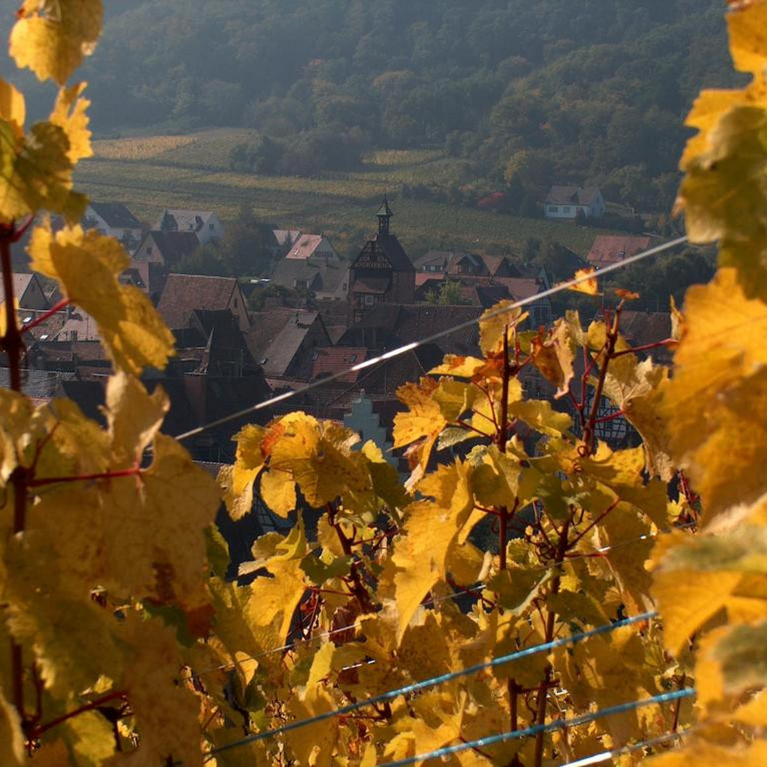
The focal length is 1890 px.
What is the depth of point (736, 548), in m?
4.339
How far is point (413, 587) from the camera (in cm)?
466.9
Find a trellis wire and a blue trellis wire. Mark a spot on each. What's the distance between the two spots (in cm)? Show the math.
Trellis wire: at (433, 336), depth ≈ 460.6 cm
Blue trellis wire: at (436, 681), depth ≈ 462.0 cm
Difference in the image plane ≈ 84.4 cm
Depth difference = 462.0 − 460.6 = 1.4 cm
Total distance = √(difference in the image plane² + depth difference²) = √(84.4² + 1.4²) = 84.4 cm
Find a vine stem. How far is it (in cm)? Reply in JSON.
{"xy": [502, 449], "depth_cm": 470.8}
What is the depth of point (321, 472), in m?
4.771
